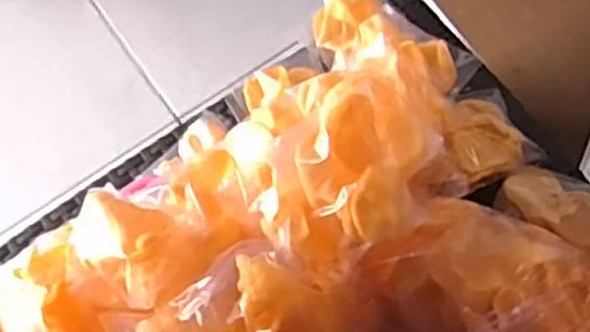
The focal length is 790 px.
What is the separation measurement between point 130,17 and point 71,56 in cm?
11.6

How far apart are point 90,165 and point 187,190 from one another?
79.0cm

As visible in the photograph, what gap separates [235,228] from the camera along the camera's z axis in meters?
0.613

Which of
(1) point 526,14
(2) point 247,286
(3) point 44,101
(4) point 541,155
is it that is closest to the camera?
(2) point 247,286

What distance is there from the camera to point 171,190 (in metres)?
0.620

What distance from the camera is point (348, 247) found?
0.576 m

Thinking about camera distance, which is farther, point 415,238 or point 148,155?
point 148,155

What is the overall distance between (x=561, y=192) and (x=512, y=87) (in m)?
0.439

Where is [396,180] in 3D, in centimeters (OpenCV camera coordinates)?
(7.5, 1.1, 57.9)

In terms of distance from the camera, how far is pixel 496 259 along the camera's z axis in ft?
1.863

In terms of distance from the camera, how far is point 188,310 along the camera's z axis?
0.533m

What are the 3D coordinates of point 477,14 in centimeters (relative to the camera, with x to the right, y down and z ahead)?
(25.2, -20.8, 107.7)

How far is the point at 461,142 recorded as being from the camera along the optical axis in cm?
67.4

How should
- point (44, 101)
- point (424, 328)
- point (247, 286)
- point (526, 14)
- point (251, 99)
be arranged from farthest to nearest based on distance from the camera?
point (44, 101) → point (526, 14) → point (251, 99) → point (424, 328) → point (247, 286)

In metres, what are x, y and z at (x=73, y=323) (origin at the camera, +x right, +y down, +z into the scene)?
(-0.160, 0.117, 0.600)

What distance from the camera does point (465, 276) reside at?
0.569m

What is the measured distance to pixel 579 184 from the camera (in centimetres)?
65.7

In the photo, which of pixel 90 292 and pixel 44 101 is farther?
pixel 44 101

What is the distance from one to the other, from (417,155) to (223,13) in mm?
821

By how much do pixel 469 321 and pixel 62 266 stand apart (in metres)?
0.300

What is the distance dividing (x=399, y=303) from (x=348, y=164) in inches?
4.65

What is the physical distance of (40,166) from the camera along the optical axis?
1370 mm

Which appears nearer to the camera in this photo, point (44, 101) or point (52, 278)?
point (52, 278)
